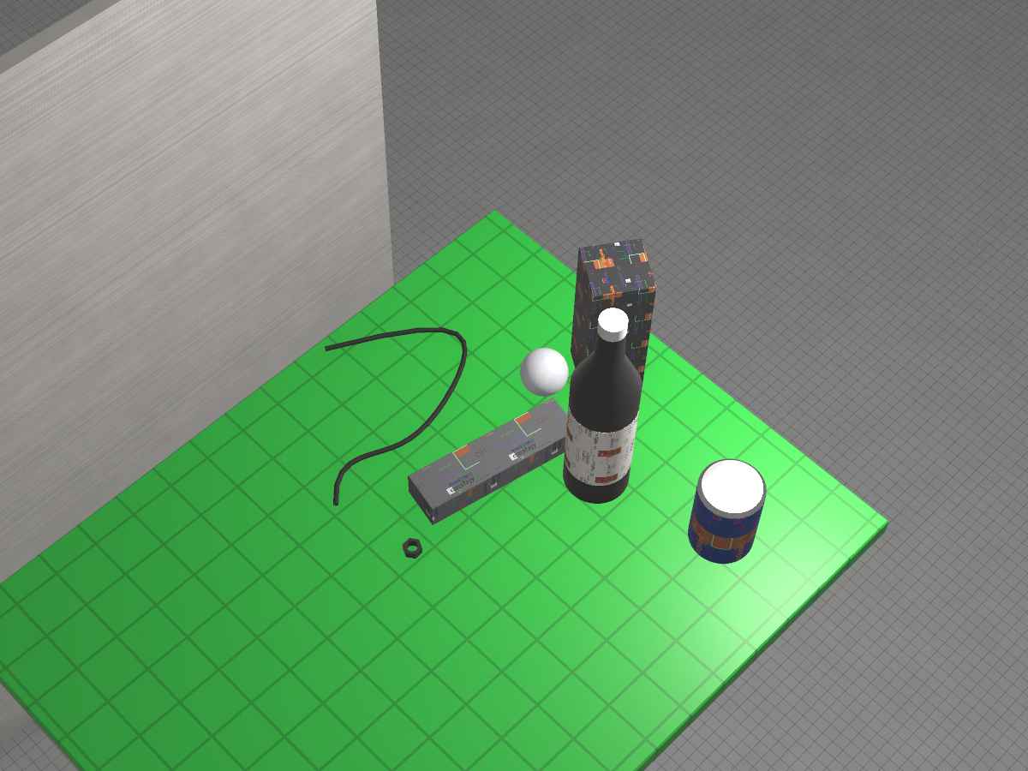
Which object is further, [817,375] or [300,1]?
[817,375]

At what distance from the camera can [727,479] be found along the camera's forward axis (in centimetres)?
187.3

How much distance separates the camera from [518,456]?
1971 millimetres

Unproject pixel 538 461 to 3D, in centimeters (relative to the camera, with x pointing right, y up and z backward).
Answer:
(2.8, -8.6, -199.4)

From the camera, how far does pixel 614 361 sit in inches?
70.28

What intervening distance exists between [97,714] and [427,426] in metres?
0.491

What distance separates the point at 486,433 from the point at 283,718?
393 mm

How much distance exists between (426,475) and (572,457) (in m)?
0.167

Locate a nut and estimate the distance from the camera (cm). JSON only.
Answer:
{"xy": [409, 543], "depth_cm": 194.0}

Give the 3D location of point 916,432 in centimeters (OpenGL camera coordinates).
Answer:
(67.6, -7.8, -294.3)

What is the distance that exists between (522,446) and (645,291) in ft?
0.752

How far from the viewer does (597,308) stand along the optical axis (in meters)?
1.913

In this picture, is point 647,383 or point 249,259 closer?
point 647,383

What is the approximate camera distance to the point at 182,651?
1869 millimetres

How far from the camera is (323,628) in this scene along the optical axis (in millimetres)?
1887

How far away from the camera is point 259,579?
1.919m

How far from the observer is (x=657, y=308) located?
307.6 centimetres

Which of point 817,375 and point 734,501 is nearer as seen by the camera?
point 734,501

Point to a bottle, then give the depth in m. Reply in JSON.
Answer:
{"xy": [602, 415], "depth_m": 1.829}
